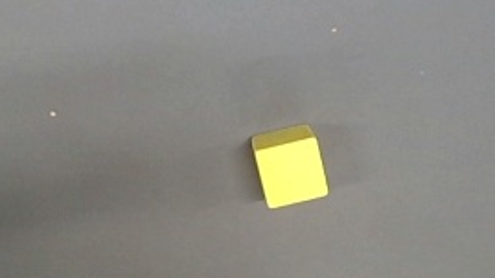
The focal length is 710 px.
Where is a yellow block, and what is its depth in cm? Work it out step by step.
Location: (289, 166)
Edges: (280, 129), (299, 202)
Apparent size = sqrt((299 - 280)^2 + (202 - 129)^2) = 75 px
True size: about 6.0 cm
Depth = focal length * true size / apparent size = 710 * 6.0 / 75 = 56.8 cm
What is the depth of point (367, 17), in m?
0.58
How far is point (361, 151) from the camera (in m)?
0.60
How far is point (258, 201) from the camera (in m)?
0.61
